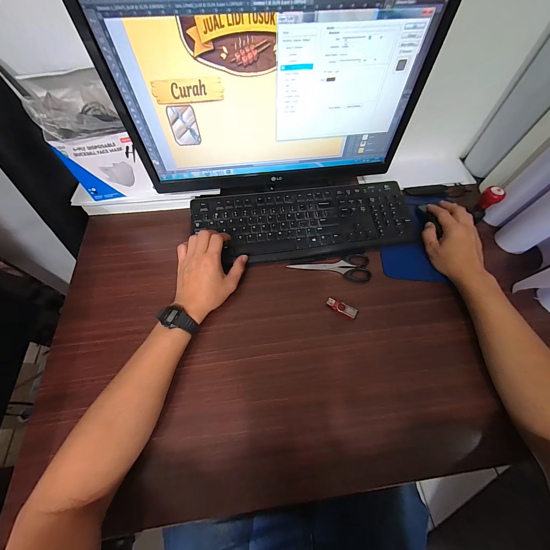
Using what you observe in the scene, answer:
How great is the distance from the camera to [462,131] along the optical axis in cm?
59.9

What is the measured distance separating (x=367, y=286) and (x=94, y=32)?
20.02 inches

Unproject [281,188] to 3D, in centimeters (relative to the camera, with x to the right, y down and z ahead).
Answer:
(1.4, -19.7, 55.9)

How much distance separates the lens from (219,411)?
1.169ft

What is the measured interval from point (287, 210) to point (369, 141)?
18.5cm

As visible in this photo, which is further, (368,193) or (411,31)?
(368,193)

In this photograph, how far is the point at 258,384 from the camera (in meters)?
0.38

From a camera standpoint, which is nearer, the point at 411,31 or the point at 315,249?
the point at 411,31

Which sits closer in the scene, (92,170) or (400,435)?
(400,435)

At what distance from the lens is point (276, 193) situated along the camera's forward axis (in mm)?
514

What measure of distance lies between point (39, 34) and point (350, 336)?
2.083ft

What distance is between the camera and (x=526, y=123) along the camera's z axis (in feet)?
1.56

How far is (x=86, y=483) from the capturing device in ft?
0.83

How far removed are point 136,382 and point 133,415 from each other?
0.04 m

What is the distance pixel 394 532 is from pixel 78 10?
843 millimetres

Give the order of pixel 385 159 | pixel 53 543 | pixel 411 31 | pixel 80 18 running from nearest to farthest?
pixel 53 543 → pixel 80 18 → pixel 411 31 → pixel 385 159

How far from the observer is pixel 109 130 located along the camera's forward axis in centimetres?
37.3

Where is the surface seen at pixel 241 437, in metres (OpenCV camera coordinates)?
(-0.048, 0.230, 0.346)

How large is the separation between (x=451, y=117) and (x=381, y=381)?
2.175 ft

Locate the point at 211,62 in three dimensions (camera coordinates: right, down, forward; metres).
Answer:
(-0.080, -0.266, 0.308)

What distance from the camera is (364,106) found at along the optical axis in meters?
0.37

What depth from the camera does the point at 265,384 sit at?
0.38m

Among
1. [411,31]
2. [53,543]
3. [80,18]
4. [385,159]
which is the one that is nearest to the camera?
[53,543]
